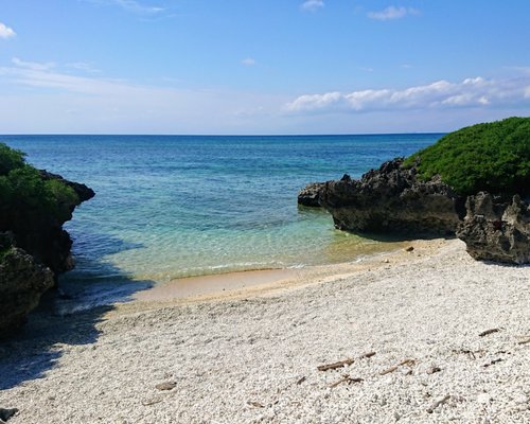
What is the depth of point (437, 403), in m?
7.445
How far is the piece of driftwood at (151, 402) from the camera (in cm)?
921.1
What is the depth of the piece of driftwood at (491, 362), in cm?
864.1
